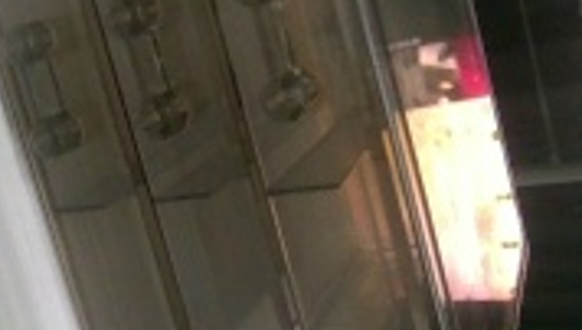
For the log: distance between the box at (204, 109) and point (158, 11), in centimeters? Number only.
2.6

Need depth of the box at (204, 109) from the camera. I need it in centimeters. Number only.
17.0

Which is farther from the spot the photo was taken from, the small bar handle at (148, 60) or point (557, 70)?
point (557, 70)

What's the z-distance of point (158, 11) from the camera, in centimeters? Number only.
16.5

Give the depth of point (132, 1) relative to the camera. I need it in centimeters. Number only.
16.6

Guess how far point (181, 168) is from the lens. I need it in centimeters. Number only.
17.8

